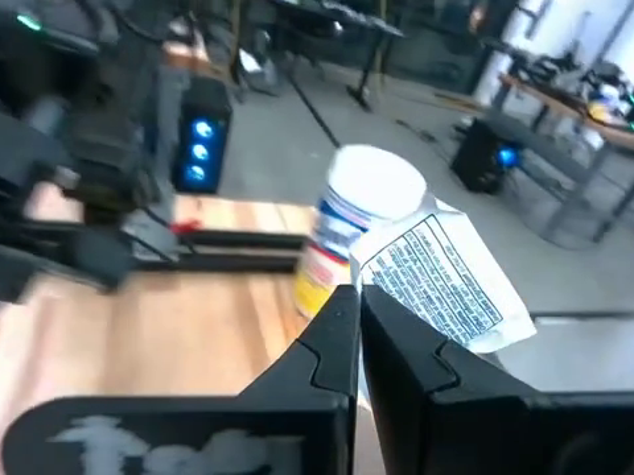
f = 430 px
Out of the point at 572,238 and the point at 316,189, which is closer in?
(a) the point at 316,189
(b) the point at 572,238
(a) the point at 316,189
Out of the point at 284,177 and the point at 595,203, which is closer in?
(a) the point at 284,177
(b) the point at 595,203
(a) the point at 284,177
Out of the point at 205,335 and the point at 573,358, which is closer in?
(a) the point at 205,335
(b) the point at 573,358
(a) the point at 205,335
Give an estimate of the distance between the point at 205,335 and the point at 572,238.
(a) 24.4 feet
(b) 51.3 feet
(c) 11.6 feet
(c) 11.6 feet
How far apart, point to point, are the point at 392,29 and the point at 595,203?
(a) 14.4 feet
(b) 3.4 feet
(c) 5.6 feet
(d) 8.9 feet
(d) 8.9 feet
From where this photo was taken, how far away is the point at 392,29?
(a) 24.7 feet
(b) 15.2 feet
(b) 15.2 feet
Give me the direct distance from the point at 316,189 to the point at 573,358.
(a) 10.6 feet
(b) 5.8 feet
(b) 5.8 feet
